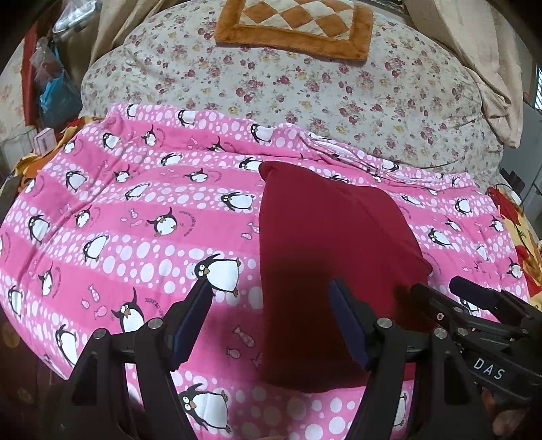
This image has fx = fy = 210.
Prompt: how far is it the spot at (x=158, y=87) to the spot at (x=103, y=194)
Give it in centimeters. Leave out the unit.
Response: 35

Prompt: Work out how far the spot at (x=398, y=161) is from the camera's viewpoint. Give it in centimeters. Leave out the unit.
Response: 43

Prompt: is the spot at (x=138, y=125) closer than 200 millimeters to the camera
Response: No

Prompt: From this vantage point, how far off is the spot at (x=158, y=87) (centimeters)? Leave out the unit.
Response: 42

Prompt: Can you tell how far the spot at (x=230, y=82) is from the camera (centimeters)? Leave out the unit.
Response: 42

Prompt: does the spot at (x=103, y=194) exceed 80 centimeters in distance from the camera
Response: No

